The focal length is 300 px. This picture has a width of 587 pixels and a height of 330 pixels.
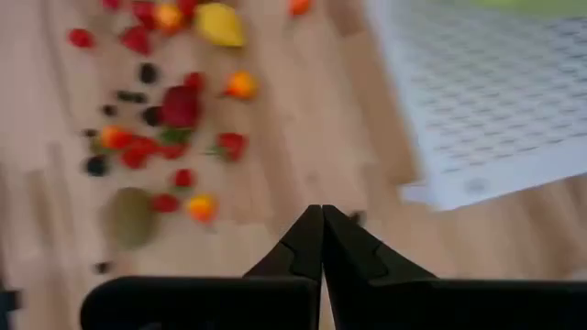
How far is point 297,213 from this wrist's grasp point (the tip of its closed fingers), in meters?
0.237

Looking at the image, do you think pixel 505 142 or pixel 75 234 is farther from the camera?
pixel 75 234

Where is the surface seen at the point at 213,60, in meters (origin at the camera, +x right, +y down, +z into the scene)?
(-0.099, -0.131, 0.368)

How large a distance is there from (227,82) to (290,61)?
8.0cm

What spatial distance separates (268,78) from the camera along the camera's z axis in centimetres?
35.8

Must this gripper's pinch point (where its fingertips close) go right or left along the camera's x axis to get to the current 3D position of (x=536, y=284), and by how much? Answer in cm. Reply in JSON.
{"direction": "right", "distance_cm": 1.9}

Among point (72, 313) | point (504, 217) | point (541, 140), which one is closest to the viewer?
point (541, 140)

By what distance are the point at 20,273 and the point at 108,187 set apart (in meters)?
0.161

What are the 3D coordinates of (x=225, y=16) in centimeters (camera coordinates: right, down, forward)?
(-7.7, -16.7, 33.4)

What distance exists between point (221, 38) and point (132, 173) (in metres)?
0.198

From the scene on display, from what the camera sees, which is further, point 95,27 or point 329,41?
point 95,27

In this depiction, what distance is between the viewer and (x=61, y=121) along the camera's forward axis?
38.8cm

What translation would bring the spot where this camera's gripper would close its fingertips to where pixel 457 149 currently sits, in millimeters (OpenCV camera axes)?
(98, -29, 89)

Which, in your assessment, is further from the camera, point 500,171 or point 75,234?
point 75,234

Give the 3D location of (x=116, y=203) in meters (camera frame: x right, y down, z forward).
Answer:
(-0.198, 0.043, 0.333)

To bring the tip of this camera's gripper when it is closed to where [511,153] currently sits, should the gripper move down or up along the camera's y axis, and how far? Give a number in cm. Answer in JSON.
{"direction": "up", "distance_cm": 2.7}

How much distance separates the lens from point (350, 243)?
75 millimetres

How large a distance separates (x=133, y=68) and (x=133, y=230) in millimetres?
205

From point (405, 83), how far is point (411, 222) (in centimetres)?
17.8

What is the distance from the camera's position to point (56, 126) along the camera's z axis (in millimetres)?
388

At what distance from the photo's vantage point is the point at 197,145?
36.3cm

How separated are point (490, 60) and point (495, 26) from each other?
0.024m

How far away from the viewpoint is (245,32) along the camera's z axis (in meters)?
0.366

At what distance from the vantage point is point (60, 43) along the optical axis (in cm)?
39.6

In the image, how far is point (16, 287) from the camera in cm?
37.9

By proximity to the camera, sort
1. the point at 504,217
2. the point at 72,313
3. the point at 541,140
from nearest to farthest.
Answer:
the point at 541,140, the point at 504,217, the point at 72,313

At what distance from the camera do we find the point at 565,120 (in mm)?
190
